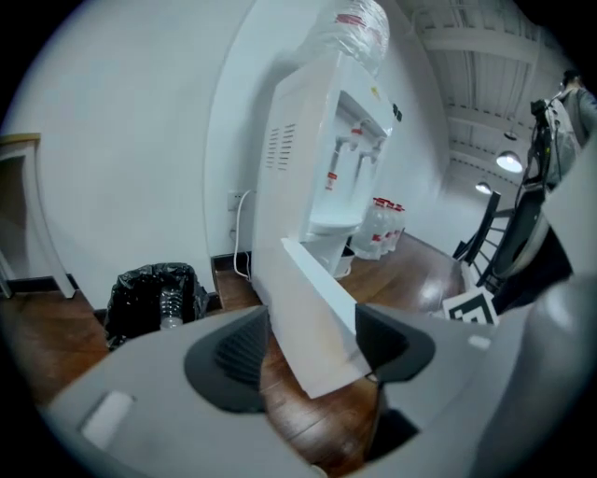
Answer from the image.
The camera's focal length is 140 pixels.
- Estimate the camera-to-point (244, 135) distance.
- 45.3 centimeters
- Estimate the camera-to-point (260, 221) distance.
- 45.0 centimeters
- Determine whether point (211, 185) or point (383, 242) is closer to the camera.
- point (211, 185)
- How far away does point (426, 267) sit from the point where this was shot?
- 127.4 centimeters
